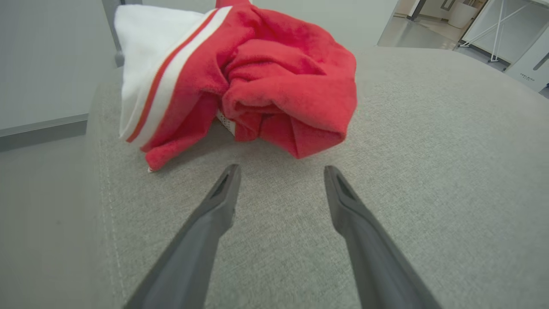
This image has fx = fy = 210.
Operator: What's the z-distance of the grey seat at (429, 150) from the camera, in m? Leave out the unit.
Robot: 0.209
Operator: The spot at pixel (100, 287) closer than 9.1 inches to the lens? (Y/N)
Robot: Y
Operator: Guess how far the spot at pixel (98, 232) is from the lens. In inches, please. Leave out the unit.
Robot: 5.7
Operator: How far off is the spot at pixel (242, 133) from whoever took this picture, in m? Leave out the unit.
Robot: 0.166
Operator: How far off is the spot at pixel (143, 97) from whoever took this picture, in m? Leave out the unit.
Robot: 0.113
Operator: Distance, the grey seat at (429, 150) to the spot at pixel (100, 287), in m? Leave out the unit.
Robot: 0.292
